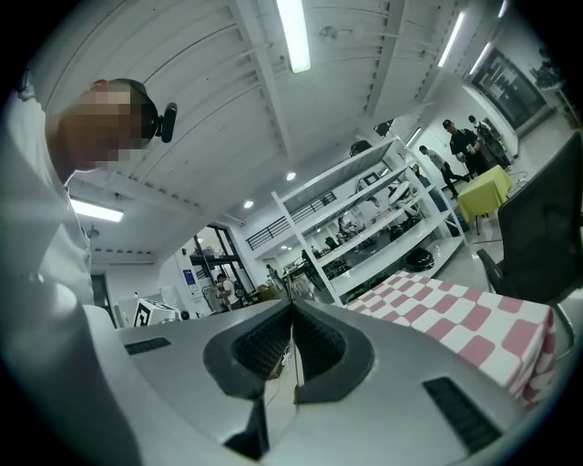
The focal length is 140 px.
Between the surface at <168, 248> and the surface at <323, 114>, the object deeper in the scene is the surface at <168, 248>.
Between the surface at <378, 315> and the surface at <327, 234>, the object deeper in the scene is the surface at <327, 234>.
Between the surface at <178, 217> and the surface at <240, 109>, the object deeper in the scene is the surface at <178, 217>.
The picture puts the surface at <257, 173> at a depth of two hundred thirty-six centimetres.
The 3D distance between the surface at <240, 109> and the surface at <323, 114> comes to one hundred forty centimetres.
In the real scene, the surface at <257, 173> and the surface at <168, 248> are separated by two hundred sixty-two centimetres, point to point.
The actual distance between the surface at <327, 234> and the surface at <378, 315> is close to six hundred sixty-six centimetres.
